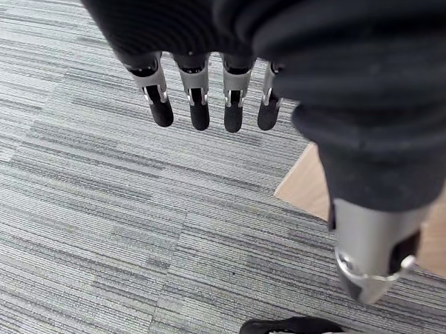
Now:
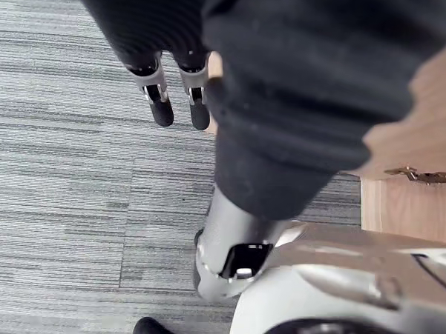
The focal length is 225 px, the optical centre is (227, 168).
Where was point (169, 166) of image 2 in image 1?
[224, 227]
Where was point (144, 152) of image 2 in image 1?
[199, 207]
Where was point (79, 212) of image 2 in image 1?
[113, 263]
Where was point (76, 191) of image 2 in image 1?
[118, 237]
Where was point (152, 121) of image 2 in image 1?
[214, 175]
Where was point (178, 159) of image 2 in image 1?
[235, 221]
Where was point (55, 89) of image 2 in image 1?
[127, 130]
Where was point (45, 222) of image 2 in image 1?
[75, 267]
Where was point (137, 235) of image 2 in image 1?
[171, 308]
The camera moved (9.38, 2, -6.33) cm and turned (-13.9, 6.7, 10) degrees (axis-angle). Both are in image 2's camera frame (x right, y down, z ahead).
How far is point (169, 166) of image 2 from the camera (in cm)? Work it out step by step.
In image 1: (224, 227)
Lens distortion: small
Corrected for the turn = (224, 227) rotated by (13.9, -6.7, -10) degrees = (203, 173)
Shift in x = 203 − 169 = 34 px
Pixels from centre = 203 − 227 = -24 px
Depth = (focal length × move right − pixels from centre × move ahead) / shift = (225 × 9.38 − (-24) × (-6.33)) / 34 = (2110.5 − 151.92) / 34 = 1958.58 / 34 = 57.6 cm
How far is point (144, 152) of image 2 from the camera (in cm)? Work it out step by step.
In image 1: (199, 207)
Lens distortion: small
Corrected for the turn = (199, 207) rotated by (13.9, -6.7, -10) degrees = (175, 159)
Shift in x = 175 − 144 = 31 px
Pixels from centre = 175 − 227 = -52 px
Depth = (focal length × move right − pixels from centre × move ahead) / shift = (225 × 9.38 − (-52) × (-6.33)) / 31 = (2110.5 − 329.16) / 31 = 1781.34 / 31 = 57.5 cm
